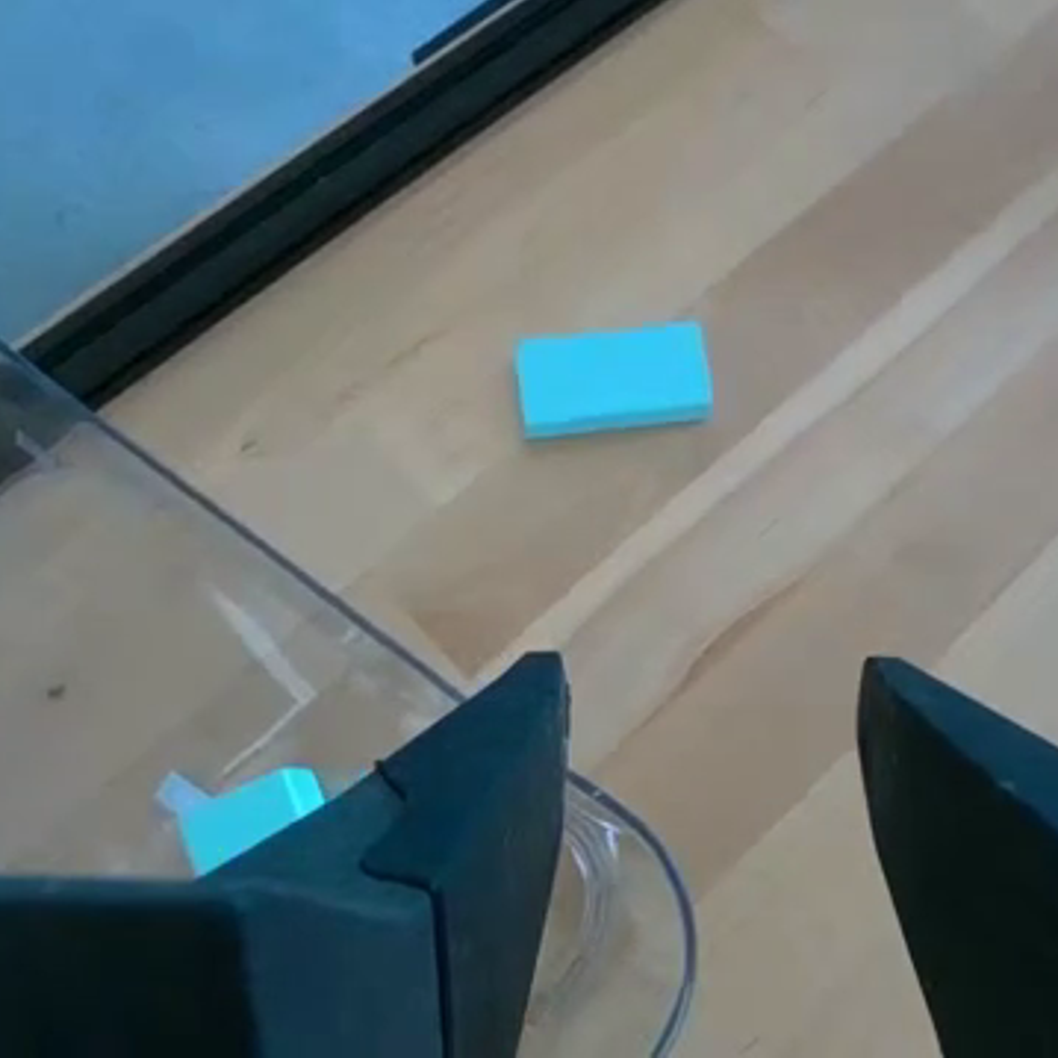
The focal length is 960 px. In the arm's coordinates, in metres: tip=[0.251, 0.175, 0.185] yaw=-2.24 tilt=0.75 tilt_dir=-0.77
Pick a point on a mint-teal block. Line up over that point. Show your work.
Mint-teal block: at (602, 381)
Spot straight below the gripper: (607, 845)
Gap right in the image: about -0.003 m
Gap up in the image: about 0.141 m
Image right, in the arm's axes = (cos(yaw), sin(yaw)) = (cos(-2.24), sin(-2.24)) = (-0.620, -0.784)
Image up, in the arm's axes = (-sin(yaw), cos(yaw)) = (0.784, -0.620)
Move = gap right * image right + gap up * image up = -0.003 * (-0.620, -0.784) + 0.141 * (0.784, -0.620) = (0.112, -0.085) m
Goal = tip + move = (0.251, 0.175) + (0.112, -0.085) = (0.363, 0.090) m
Distance to move = sqrt(0.112^2 + (-0.085)^2) = 0.141 m
Lined up already (within 0.02 m)? 0.141 >= 0.02, so no
